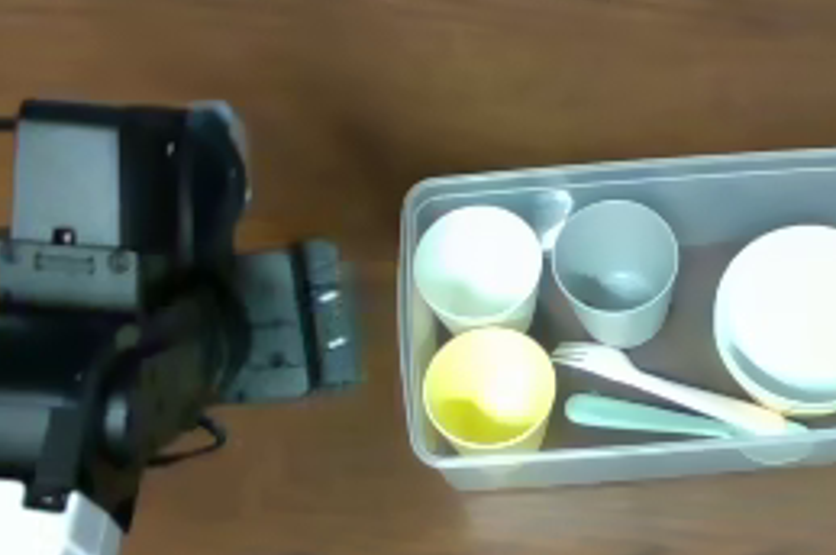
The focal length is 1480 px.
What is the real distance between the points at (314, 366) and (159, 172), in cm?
14.1
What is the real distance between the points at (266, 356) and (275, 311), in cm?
2.0
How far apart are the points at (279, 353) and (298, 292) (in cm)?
2.8
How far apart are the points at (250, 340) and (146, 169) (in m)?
0.12
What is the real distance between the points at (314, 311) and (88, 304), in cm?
15.1
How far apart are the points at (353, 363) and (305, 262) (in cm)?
4.9
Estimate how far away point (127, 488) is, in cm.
48.7
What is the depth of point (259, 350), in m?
0.63
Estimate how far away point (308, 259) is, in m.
0.65
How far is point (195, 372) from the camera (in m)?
0.57
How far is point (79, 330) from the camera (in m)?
0.47
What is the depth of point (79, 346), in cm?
46.1
